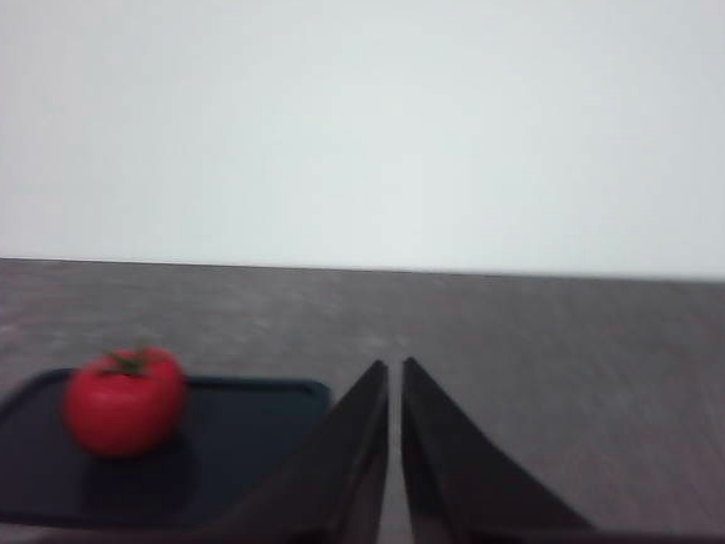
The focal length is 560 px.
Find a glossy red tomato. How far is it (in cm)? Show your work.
Location: (124, 402)
Edge pixels: (117, 350), (132, 454)
Size in pixels = √((132 - 117)² + (454 - 350)²) = 105 px
True size ≈ 7.4 cm
Distance from the camera = focal length × true size / size in pixels = 560 × 7.4 / 105 = 39.5 cm
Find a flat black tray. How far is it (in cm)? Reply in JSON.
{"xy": [252, 446], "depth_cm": 42.1}
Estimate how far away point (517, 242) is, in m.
0.732
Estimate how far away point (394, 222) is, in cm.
73.5
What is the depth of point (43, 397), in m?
0.484
